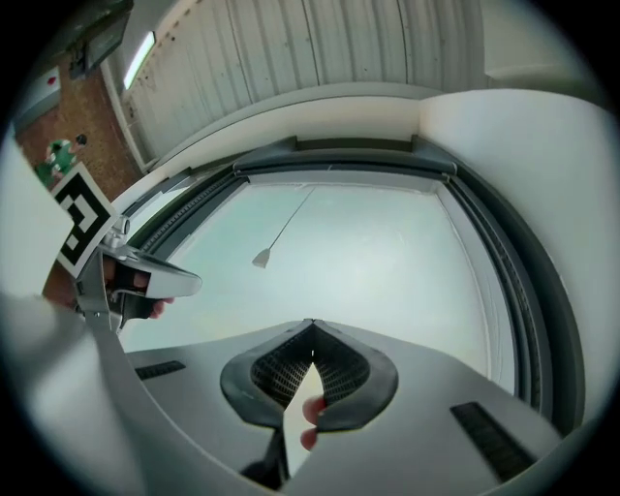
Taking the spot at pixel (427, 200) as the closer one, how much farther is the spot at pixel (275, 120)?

577 mm

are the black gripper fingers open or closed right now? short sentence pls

The gripper is closed, with its fingertips meeting.

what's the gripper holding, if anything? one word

Nothing

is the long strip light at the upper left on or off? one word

On

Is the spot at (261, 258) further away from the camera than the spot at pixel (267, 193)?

no

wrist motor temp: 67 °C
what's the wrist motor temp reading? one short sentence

The wrist motor is at 67 °C.

